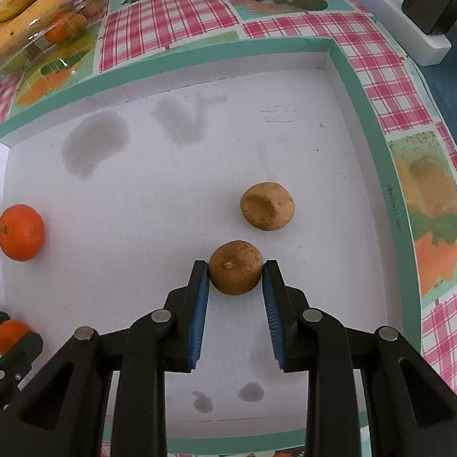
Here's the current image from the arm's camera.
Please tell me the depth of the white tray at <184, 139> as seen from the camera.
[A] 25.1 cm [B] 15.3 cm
B
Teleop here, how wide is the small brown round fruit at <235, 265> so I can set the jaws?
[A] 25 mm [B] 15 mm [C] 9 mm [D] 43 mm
A
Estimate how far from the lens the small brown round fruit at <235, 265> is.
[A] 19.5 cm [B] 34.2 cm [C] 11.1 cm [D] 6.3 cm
C
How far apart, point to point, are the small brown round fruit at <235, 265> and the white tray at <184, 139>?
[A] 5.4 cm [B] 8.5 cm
B
